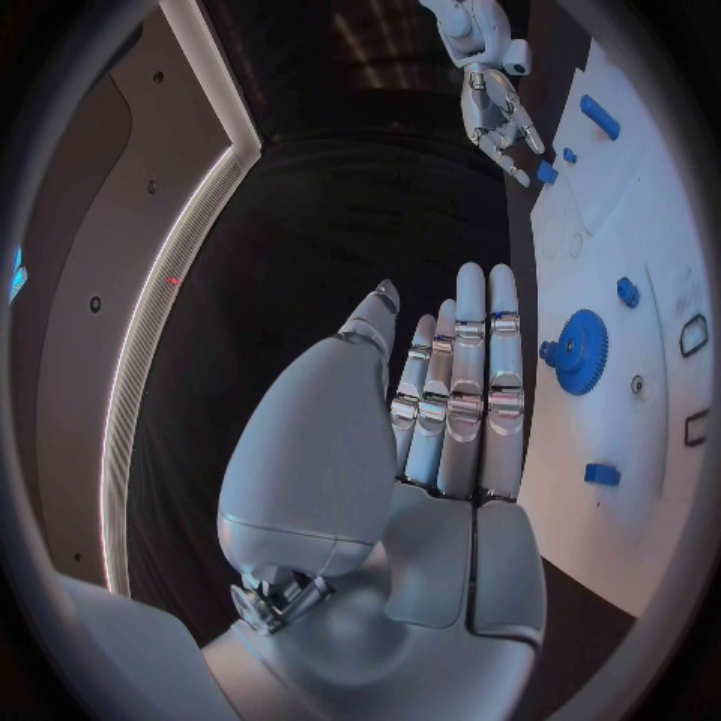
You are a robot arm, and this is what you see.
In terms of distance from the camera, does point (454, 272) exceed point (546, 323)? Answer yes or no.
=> Yes
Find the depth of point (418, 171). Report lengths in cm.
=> Approximately 73.1 centimetres
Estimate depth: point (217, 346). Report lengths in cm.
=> Approximately 74.4 centimetres
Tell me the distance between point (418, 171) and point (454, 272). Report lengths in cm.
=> Approximately 45.8 centimetres
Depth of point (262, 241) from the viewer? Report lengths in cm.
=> Approximately 82.2 centimetres
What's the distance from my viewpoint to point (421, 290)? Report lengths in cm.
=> Approximately 60.8 centimetres
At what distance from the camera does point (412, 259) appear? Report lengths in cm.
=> Approximately 63.9 centimetres
